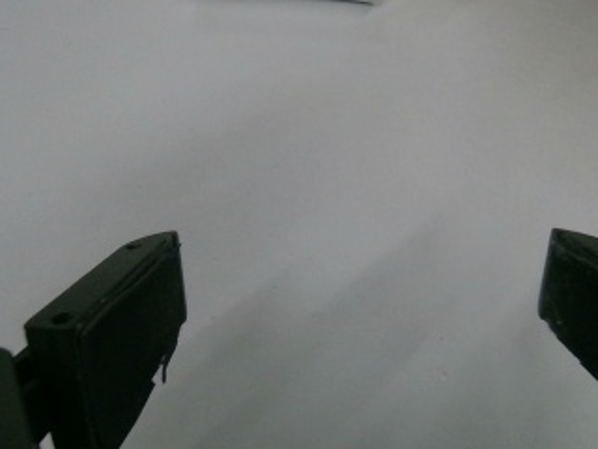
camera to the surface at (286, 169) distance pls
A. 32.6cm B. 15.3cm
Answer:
B
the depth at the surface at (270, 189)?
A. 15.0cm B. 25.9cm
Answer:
A
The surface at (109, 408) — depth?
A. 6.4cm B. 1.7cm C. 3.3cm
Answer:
A
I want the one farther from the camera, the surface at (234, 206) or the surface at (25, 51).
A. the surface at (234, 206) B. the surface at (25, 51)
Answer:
B
